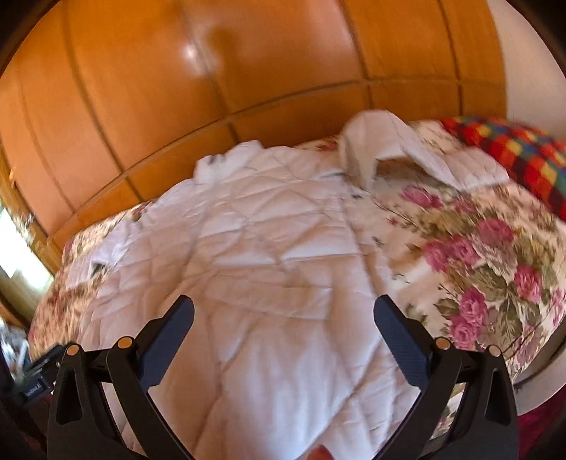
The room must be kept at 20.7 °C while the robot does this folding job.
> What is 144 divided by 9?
16
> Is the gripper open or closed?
Open
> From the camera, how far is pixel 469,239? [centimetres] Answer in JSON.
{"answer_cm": 19.8}
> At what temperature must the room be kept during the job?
20.7 °C
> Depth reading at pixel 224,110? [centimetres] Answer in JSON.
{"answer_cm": 49.7}
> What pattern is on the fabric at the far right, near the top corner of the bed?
A multicoloured plaid check
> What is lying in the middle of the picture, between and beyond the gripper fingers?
It is a pale, quilted padded garment.
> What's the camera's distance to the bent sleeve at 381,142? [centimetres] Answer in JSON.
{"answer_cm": 25.5}
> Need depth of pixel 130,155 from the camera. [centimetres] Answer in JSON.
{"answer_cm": 53.7}
